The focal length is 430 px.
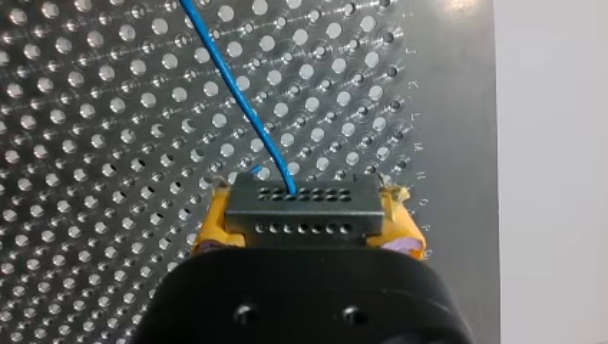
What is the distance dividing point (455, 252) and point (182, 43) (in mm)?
251

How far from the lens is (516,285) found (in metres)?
0.364

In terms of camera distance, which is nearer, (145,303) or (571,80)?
(571,80)

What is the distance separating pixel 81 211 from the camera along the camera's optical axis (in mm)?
331

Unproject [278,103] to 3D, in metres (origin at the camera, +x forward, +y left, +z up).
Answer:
(0.296, 0.018, 0.055)

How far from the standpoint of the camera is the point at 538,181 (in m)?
0.330

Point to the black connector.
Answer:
(301, 212)

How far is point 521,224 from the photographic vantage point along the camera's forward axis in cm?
34.2

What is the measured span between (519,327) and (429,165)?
18.4 centimetres

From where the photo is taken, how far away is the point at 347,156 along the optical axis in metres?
0.309

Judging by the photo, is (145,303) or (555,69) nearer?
(555,69)

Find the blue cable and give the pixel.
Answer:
[237, 92]

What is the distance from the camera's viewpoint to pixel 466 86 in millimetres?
289

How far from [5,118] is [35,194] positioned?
0.059m

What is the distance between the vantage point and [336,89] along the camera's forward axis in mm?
292

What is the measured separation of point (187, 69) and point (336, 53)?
0.100 meters

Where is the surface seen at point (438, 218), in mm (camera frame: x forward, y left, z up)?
(326, -100, -26)

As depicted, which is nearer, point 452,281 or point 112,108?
point 112,108

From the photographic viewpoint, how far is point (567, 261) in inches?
14.06
